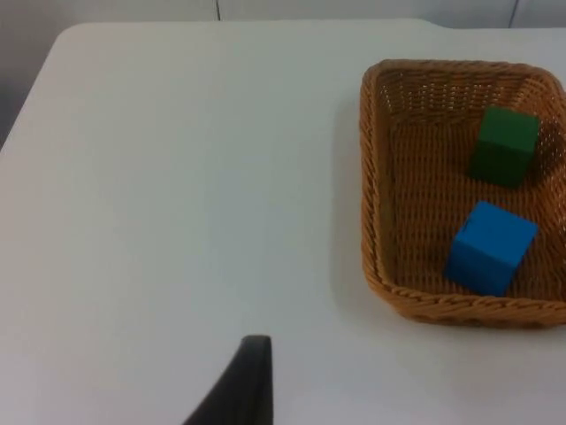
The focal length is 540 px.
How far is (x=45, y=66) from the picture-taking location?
67.5cm

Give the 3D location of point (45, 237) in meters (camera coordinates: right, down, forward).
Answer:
(-0.221, 0.014, 0.500)

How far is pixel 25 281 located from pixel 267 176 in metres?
0.240

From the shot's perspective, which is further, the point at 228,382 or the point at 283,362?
the point at 283,362

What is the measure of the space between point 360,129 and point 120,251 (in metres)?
0.244

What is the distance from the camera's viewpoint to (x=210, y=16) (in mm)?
732

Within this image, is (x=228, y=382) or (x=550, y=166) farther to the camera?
(x=550, y=166)

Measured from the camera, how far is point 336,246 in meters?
0.490

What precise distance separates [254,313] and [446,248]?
17.6 cm

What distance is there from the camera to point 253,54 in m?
0.687

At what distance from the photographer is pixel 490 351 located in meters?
0.424

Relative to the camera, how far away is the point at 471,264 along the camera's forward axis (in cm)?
42.7

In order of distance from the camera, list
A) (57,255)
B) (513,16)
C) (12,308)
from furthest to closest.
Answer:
1. (513,16)
2. (57,255)
3. (12,308)

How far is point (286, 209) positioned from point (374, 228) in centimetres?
11.9

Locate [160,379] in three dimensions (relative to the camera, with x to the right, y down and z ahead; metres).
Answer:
(-0.095, 0.119, 0.412)

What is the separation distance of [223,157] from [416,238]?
0.217 metres

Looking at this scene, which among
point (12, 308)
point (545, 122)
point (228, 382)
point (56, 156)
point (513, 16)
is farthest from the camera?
point (513, 16)

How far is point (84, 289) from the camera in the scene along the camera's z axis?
46.4cm

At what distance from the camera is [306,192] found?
0.533 m

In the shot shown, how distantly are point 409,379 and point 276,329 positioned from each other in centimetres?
10.9

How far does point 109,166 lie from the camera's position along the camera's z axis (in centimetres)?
56.0

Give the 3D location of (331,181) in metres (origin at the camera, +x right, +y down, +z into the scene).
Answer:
(0.044, -0.040, 0.542)
